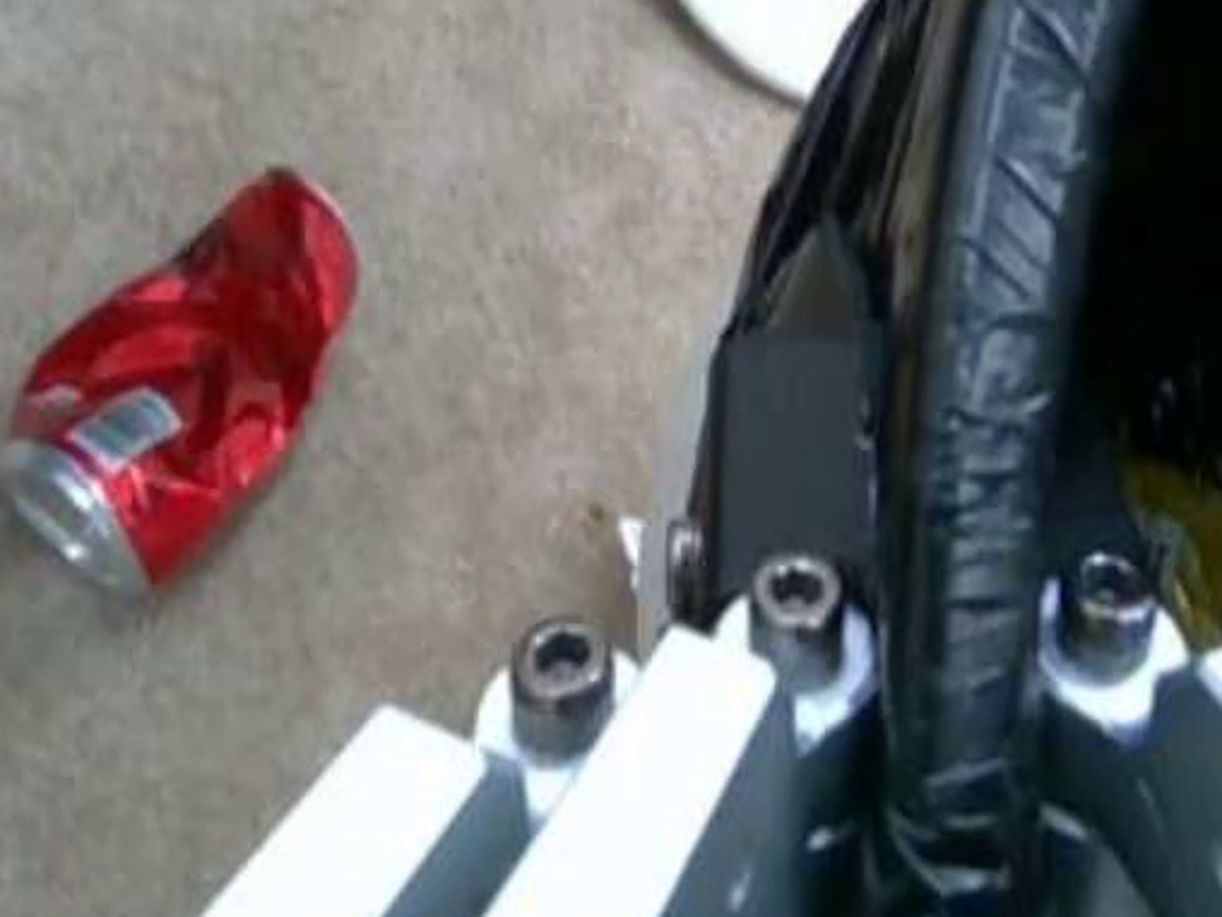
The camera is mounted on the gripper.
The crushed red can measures 3.1 inches across.
